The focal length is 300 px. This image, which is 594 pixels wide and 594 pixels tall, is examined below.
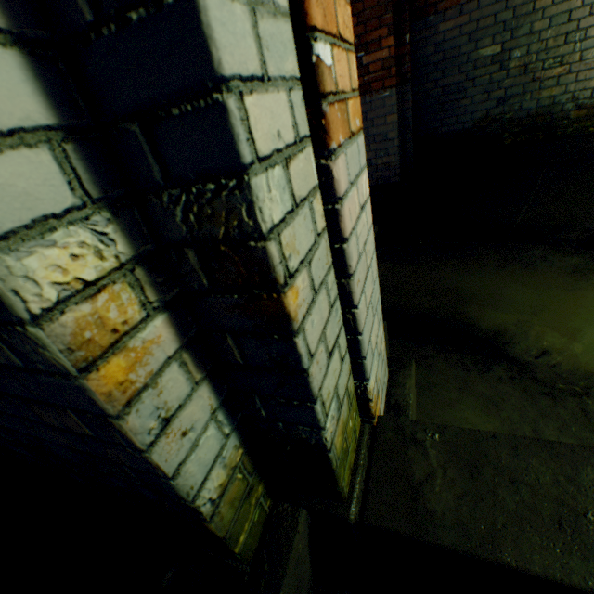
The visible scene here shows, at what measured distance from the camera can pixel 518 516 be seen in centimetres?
74

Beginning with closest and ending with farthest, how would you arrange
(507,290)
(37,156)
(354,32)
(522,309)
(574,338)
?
1. (37,156)
2. (574,338)
3. (522,309)
4. (507,290)
5. (354,32)

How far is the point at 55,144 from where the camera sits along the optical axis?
0.37 metres

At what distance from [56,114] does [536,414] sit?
2.06m

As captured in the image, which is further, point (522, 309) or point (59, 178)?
point (522, 309)

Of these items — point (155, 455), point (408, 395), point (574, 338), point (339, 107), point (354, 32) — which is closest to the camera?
point (155, 455)

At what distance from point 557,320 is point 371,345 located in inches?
79.9

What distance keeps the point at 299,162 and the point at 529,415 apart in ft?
5.69

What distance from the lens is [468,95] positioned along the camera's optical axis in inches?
150

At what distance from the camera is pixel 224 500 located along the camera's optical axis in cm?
69

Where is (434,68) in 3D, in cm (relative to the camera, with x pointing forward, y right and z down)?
(380, 176, -293)

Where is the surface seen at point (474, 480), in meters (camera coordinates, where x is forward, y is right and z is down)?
(0.83, 0.50, 0.51)

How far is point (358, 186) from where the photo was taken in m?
0.80

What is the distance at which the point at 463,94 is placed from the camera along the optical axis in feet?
12.5

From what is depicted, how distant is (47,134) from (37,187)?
0.07 m

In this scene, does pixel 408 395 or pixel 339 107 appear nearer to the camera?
pixel 339 107

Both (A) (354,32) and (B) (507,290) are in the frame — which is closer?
(B) (507,290)

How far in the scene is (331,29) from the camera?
0.58 meters

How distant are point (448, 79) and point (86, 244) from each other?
490cm

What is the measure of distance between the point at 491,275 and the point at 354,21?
3.15 meters

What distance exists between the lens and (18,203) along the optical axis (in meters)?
0.34

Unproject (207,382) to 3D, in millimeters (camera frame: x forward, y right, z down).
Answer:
(633, -191, 183)

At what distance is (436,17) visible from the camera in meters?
3.53
